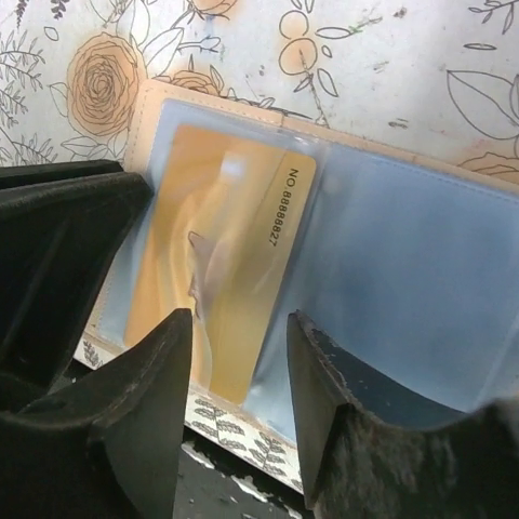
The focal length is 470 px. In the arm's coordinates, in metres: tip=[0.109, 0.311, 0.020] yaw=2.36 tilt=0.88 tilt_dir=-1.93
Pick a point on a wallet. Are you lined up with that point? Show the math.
Wallet: pixel (455, 270)
Spot straight below the gripper: (259, 313)
Error right in the picture ≈ 0.062 m
Error up in the picture ≈ 0.017 m
Picture right, in the arm's axes = (cos(yaw), sin(yaw)) = (cos(2.36), sin(2.36)) = (-0.710, 0.704)
Picture up, in the arm's axes = (-sin(yaw), cos(yaw)) = (-0.704, -0.710)
Move = error right · picture right + error up · picture up = 0.062 · (-0.710, 0.704) + 0.017 · (-0.704, -0.710) = (-0.056, 0.032) m
New position = tip + move = (0.109, 0.311) + (-0.056, 0.032) = (0.053, 0.343) m
Distance to move = √((-0.056)² + 0.032²) = 0.064 m
Lined up (within 0.02 m)? 0.064 ≥ 0.02, so no
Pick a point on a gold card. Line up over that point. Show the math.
Gold card: pixel (236, 181)
Spot straight below the gripper: (259, 313)
Error right in the picture ≈ -0.009 m
Error up in the picture ≈ 0.046 m
Picture right, in the arm's axes = (cos(yaw), sin(yaw)) = (cos(2.36), sin(2.36)) = (-0.710, 0.704)
Picture up, in the arm's axes = (-sin(yaw), cos(yaw)) = (-0.704, -0.710)
Move = error right · picture right + error up · picture up = -0.009 · (-0.710, 0.704) + 0.046 · (-0.704, -0.710) = (-0.026, -0.039) m
New position = tip + move = (0.109, 0.311) + (-0.026, -0.039) = (0.083, 0.272) m
Distance to move = √((-0.026)² + (-0.039)²) = 0.047 m
Lined up before the move (within 0.02 m)? 0.047 ≥ 0.02, so no
